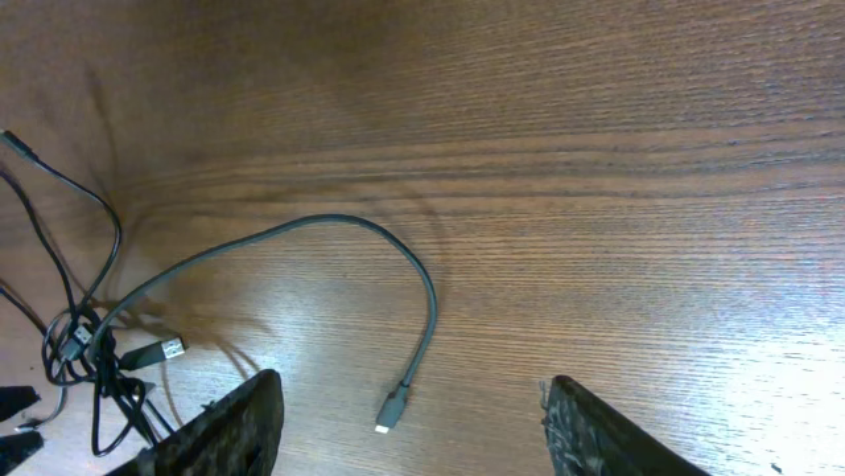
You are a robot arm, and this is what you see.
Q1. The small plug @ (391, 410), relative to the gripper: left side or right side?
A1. left

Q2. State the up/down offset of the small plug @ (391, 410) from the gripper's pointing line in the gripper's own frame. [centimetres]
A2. down: 13.5

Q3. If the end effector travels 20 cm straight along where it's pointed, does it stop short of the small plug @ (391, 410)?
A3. No

